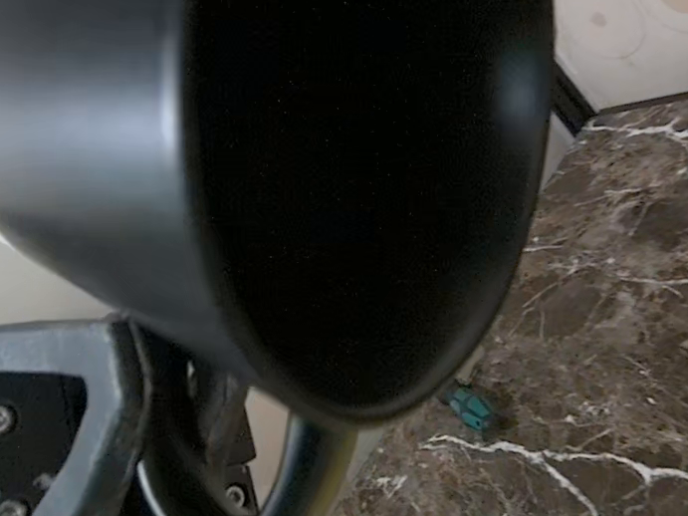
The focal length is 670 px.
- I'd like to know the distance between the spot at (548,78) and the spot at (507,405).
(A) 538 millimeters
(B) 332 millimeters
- (A)
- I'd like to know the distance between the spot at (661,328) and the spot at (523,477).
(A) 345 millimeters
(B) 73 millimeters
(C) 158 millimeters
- (C)
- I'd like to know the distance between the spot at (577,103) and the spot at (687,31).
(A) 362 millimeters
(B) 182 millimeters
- (B)
